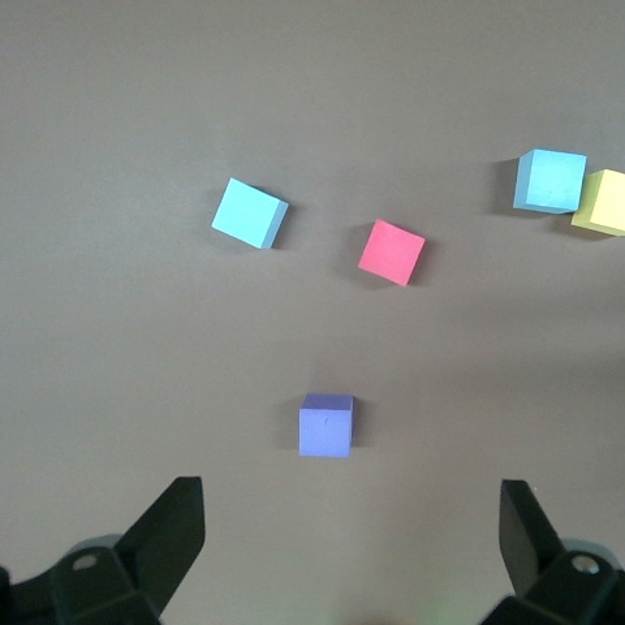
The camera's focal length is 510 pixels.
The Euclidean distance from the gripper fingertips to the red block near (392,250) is 429 mm.
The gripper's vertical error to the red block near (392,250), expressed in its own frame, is 102 mm up.
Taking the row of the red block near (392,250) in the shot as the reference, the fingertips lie below it.
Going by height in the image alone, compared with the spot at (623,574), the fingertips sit higher.
